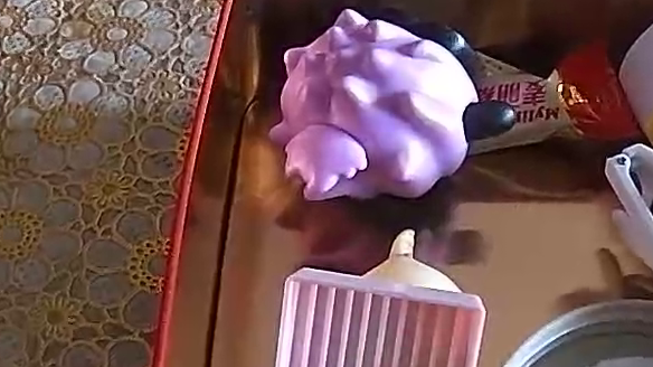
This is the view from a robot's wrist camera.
Planning a pinch grasp on the purple spiky toy near <378, 99>: how wide is it? Tell me briefly. 4.6 cm wide.
What distance separates the purple spiky toy near <378, 99> from the camera? Tell me briefly. It's 19.7 cm away.
